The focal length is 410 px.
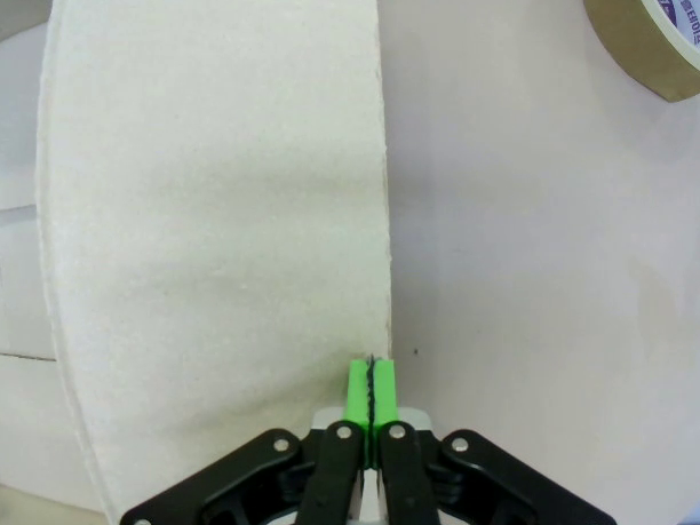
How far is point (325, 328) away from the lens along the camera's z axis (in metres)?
0.138

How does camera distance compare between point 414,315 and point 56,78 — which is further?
point 414,315

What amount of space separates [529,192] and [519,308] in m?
0.065

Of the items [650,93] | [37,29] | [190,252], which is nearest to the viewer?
[190,252]

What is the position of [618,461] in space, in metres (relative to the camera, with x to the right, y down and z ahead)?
(0.204, 0.149, 0.236)

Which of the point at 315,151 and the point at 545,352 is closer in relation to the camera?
the point at 315,151

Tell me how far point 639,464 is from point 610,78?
28.8 centimetres

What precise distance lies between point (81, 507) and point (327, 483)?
27.4 cm

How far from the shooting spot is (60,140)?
0.101 metres

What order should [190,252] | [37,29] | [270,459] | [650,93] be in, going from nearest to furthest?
[270,459] < [190,252] < [37,29] < [650,93]

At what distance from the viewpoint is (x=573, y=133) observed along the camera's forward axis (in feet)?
0.677

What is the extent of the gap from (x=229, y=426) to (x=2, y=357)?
209mm

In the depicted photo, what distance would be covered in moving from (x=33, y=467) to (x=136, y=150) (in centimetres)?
27.5

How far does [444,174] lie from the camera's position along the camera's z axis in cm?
20.6

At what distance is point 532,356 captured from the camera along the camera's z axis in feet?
0.723

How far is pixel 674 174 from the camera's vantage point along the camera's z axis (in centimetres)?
21.2

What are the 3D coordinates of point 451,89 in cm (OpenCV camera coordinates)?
(5.4, -9.3, 20.1)

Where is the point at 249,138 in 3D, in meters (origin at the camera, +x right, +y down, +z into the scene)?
(-0.031, -0.039, 0.121)

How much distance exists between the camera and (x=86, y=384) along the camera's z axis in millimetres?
114

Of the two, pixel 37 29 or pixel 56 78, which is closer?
pixel 56 78

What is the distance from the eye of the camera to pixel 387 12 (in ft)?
0.637

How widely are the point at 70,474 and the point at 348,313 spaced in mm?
250

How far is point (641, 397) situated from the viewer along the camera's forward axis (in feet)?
0.753
